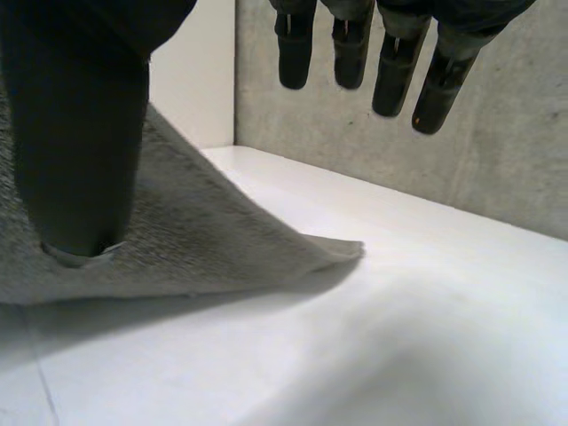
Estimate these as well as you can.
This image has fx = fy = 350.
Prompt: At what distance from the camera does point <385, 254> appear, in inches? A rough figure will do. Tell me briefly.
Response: From the lens, point <385, 254> is about 15 in away.

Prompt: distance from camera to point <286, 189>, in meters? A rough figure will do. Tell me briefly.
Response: From the lens, point <286, 189> is about 0.57 m away.

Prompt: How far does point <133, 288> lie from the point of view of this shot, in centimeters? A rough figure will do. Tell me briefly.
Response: The z-distance from the camera to point <133, 288> is 25 cm.

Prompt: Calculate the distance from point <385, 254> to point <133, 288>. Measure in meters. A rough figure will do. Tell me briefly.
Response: The vector from point <385, 254> to point <133, 288> has a length of 0.25 m.

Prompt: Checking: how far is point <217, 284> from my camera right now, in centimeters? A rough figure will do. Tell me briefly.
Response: The camera sees point <217, 284> at a depth of 28 cm.

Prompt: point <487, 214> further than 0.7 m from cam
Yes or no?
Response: no

